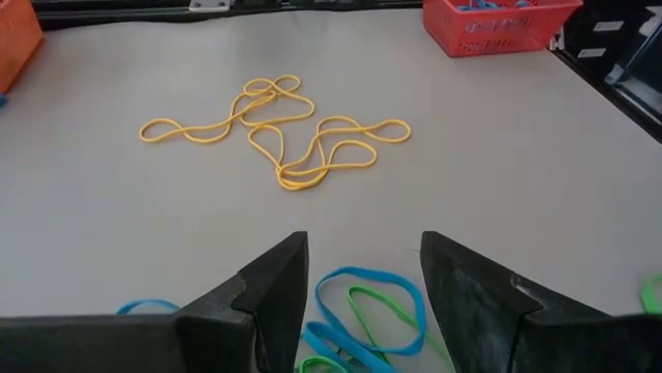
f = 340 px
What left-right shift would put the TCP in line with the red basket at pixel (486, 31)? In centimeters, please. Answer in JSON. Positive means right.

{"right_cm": 15.9}

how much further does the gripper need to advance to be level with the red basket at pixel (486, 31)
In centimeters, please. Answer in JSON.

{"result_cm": 31.4}

